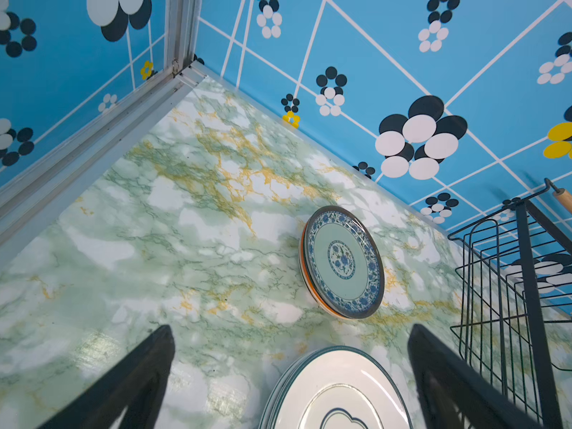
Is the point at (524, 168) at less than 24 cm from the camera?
No
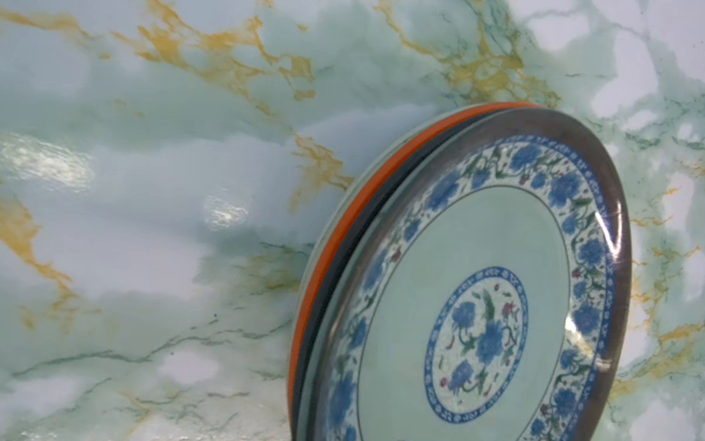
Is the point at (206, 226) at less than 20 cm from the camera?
Yes
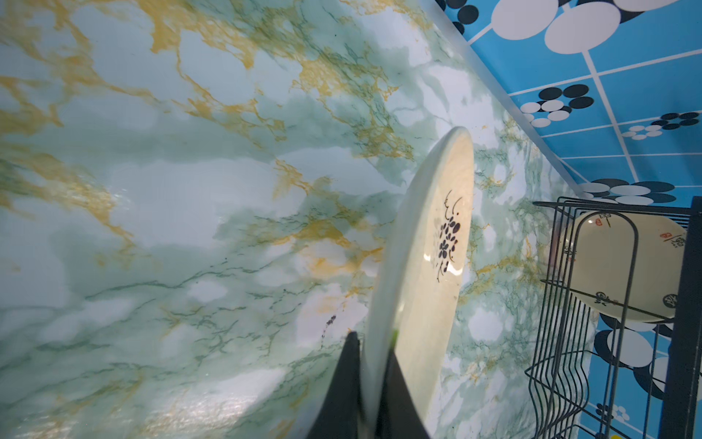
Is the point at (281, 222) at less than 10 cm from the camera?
No
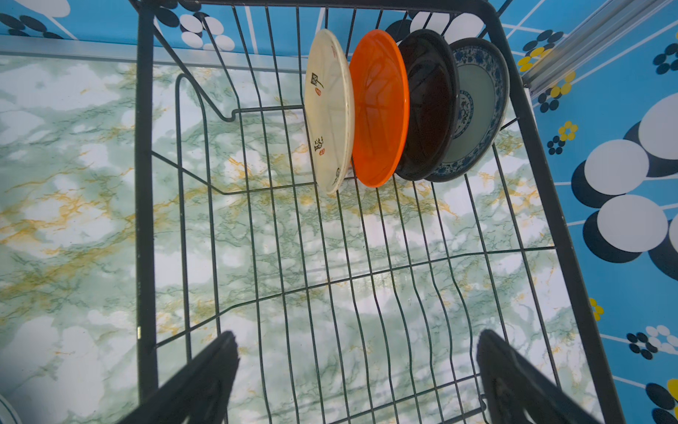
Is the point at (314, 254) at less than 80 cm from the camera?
Yes
